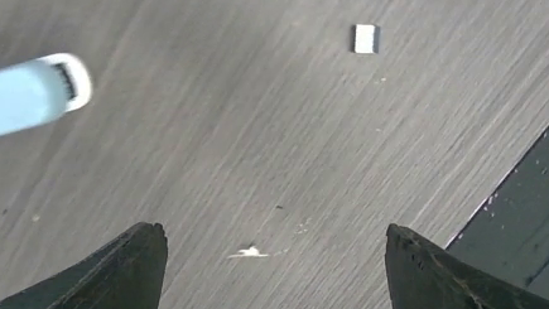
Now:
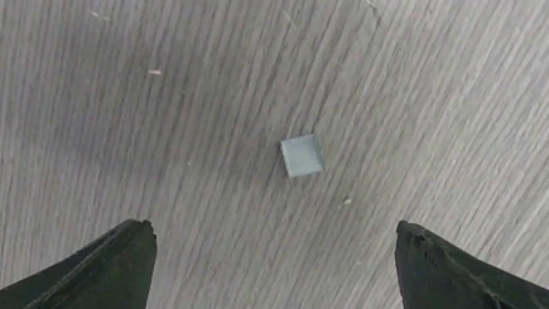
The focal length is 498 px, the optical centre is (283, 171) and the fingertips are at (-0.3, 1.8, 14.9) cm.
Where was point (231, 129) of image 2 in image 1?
[325, 10]
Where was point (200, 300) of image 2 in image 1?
[264, 133]
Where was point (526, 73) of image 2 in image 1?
[505, 22]
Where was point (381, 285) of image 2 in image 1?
[389, 151]
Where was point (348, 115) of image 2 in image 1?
[399, 19]
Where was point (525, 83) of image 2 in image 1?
[503, 28]
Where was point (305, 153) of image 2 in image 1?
[367, 37]
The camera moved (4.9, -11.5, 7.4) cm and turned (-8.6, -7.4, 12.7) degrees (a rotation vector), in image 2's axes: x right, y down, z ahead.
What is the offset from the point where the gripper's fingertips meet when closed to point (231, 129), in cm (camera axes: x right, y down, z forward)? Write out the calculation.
Match in image 1: (325, 10)
Lens distortion: small
With the camera's turn undone = (325, 10) rotated by (8.6, 7.4, -12.7) degrees = (347, -94)
Shift in y = -94 - 129 = -223 px
Pixels from centre = -94 - 171 = -265 px
Depth = (focal length * move down - pixels from centre * move ahead) / shift = (498 * (-11.5) - (-265) * 7.4) / (-223) = (-5727 - (-1961)) / (-223) = -3766 / (-223) = 16.9 cm
Right of the camera = (x - centre x) * depth / focal length = (231 - 283) * 16.9 / 498 = -1.8 cm
Down from the camera = (y - centre y) * depth / focal length = (129 - 171) * 16.9 / 498 = -1.4 cm
Offset = (right, down, depth) - fingertips = (-1.8, -1.4, 16.9) - (-0.3, 1.8, 14.9) = (-1.5, -3.2, 2.0) cm
Between the fingers? no
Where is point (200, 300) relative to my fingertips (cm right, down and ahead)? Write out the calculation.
Match in image 1: (264, 133)
Lens distortion: small
With the camera's turn undone = (264, 133) rotated by (8.6, 7.4, -12.7) degrees = (312, 55)
Shift in y = 55 - 300 = -245 px
Pixels from centre = 55 - 171 = -116 px
Depth = (focal length * move down - pixels from centre * move ahead) / shift = (498 * (-11.5) - (-116) * 7.4) / (-245) = (-5727 - (-858.4)) / (-245) = -4868.6 / (-245) = 19.9 cm
Right of the camera = (x - centre x) * depth / focal length = (200 - 283) * 19.9 / 498 = -3.3 cm
Down from the camera = (y - centre y) * depth / focal length = (300 - 171) * 19.9 / 498 = 5.2 cm
Offset = (right, down, depth) - fingertips = (-3.3, 5.2, 19.9) - (-0.3, 1.8, 14.9) = (-3.0, 3.4, 5.0) cm
Between the fingers? no
